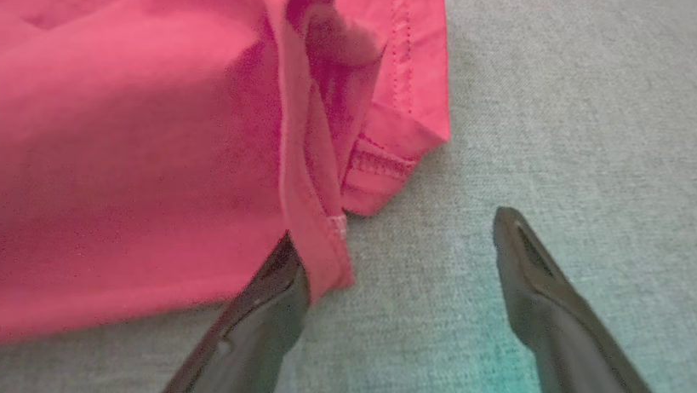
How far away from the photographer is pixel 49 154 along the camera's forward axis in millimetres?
88

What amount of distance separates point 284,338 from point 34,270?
5.7 cm

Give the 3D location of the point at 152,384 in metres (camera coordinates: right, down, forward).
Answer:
(-0.041, 0.040, 0.095)

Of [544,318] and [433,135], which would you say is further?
[433,135]

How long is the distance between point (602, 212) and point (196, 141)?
121mm

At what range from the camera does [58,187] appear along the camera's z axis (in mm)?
92

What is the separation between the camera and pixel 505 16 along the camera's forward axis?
17.4 cm

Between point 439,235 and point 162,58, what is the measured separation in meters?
0.080

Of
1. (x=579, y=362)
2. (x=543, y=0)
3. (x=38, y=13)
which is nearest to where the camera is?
(x=579, y=362)

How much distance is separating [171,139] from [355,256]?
2.03 inches

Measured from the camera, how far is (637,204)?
5.14 inches

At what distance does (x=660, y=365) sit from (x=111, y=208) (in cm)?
14.4

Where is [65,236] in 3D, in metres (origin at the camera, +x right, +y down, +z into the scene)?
(-0.060, 0.009, 0.097)

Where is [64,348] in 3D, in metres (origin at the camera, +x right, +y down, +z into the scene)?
(-0.060, 0.032, 0.096)

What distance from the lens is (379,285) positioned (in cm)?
11.0

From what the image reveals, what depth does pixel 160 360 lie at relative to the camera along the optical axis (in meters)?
0.097

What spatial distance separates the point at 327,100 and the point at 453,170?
0.159ft

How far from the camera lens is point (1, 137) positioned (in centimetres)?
8.5

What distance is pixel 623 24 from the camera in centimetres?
18.5

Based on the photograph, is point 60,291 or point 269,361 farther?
point 60,291

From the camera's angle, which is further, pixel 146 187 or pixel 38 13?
pixel 38 13

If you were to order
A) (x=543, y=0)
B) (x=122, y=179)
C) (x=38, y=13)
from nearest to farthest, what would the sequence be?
(x=122, y=179), (x=38, y=13), (x=543, y=0)

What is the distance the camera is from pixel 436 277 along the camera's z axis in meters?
0.112
